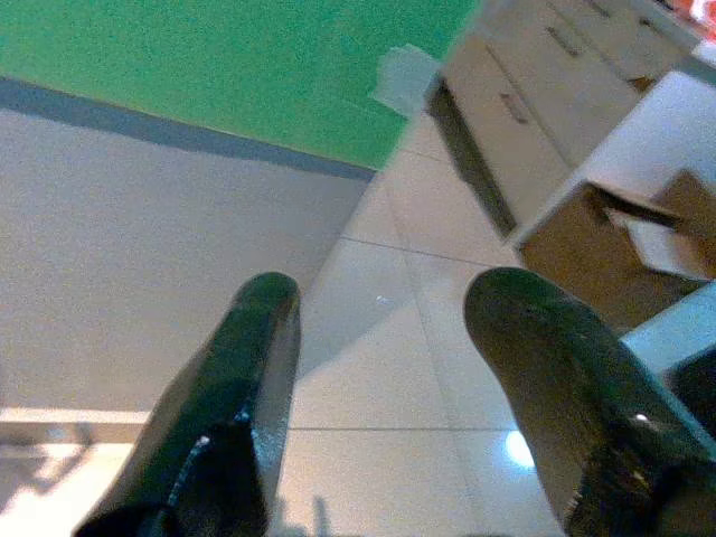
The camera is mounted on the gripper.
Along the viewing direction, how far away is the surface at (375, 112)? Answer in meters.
0.320
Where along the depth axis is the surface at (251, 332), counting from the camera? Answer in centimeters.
7.2
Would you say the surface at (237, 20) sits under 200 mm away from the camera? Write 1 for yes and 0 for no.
0
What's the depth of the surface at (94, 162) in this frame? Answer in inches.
13.0
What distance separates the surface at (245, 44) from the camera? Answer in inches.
10.6
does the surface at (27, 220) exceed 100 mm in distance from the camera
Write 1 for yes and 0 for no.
1
